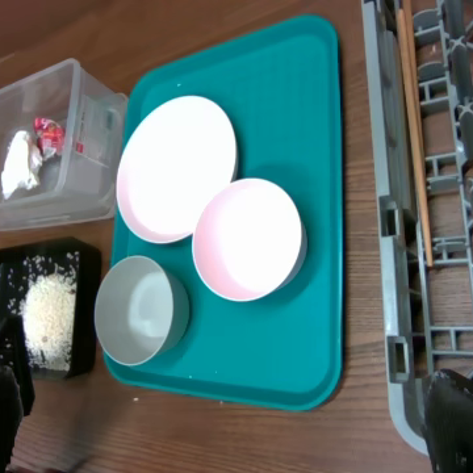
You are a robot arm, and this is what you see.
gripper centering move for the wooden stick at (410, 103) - 164 mm to the right / 22 mm up
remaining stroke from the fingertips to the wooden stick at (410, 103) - 315 mm
